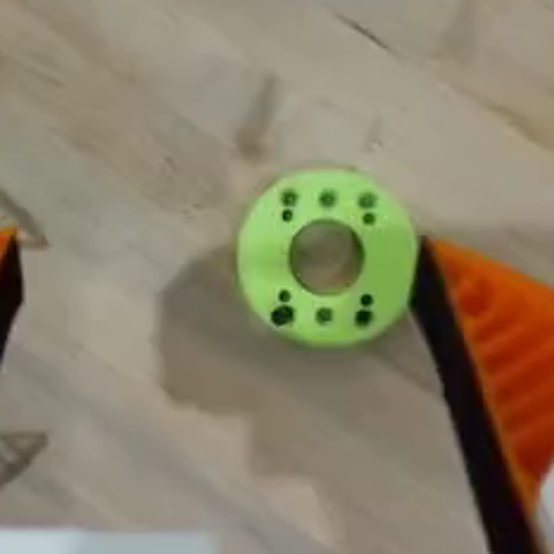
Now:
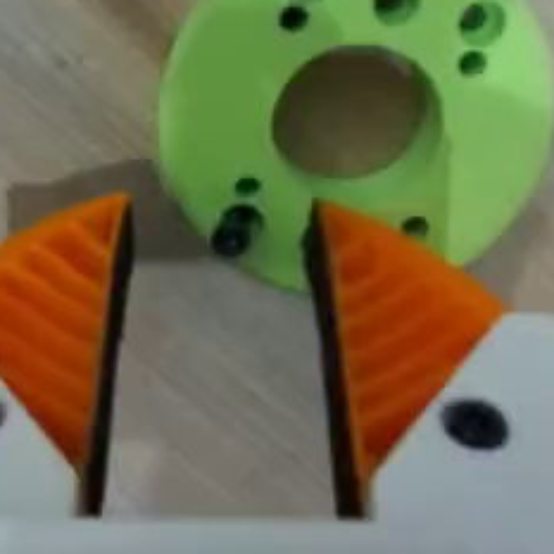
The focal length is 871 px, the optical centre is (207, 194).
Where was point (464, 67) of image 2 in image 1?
[365, 221]
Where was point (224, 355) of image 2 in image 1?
[298, 404]
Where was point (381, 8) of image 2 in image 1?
[323, 203]
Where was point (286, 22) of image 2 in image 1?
[284, 217]
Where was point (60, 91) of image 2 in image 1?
[192, 276]
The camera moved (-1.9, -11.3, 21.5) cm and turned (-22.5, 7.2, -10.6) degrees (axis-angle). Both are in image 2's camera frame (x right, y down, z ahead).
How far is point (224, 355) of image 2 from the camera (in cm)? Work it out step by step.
Same point in image 1: (298, 404)
Lens distortion: small
With the camera's turn undone = (298, 404) rotated by (22.5, -7.2, 10.6) degrees = (179, 61)
Shift in y = 61 - 355 = -294 px
Pixels from centre = 61 - 194 = -133 px
Depth = (focal length * move down - pixels from centre * move ahead) / shift = (871 * (-11.3) - (-133) * 21.5) / (-294) = (-9842.3 - (-2859.5)) / (-294) = -6982.8 / (-294) = 23.8 cm
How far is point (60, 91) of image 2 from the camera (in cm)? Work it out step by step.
Same point in image 1: (192, 276)
Lens distortion: small
With the camera's turn undone = (192, 276) rotated by (22.5, -7.2, 10.6) degrees = (95, -89)
Shift in y = -89 - 91 = -180 px
Pixels from centre = -89 - 194 = -283 px
Depth = (focal length * move down - pixels from centre * move ahead) / shift = (871 * (-11.3) - (-283) * 21.5) / (-180) = (-9842.3 - (-6084.5)) / (-180) = -3757.8 / (-180) = 20.9 cm
